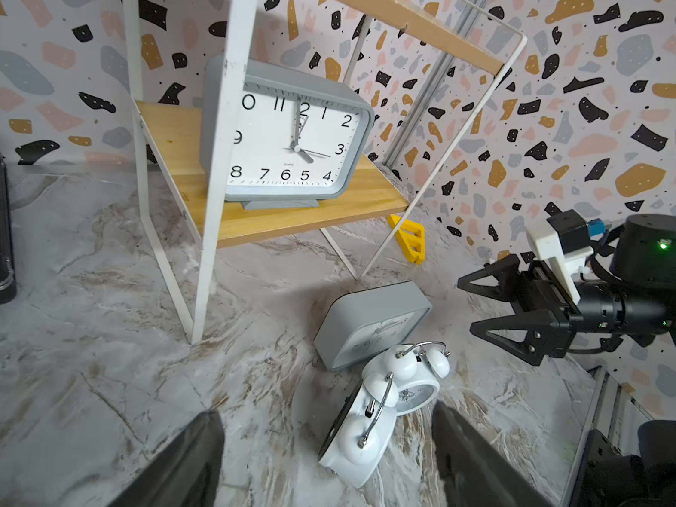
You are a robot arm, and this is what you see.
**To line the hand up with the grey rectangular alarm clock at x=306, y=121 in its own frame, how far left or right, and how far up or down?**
1.9 cm left, then 7.5 cm up

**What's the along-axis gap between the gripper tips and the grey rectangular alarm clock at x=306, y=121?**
20.6 cm

